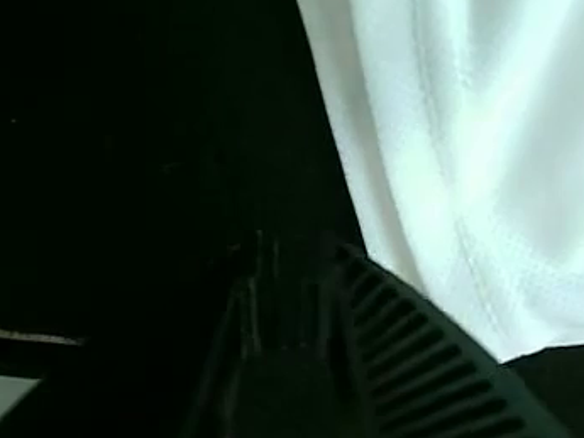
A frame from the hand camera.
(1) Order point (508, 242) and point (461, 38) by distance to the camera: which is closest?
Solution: point (461, 38)
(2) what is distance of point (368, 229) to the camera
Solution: approx. 16 centimetres
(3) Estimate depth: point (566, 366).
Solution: approx. 18 centimetres
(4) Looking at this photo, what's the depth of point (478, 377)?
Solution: approx. 10 centimetres
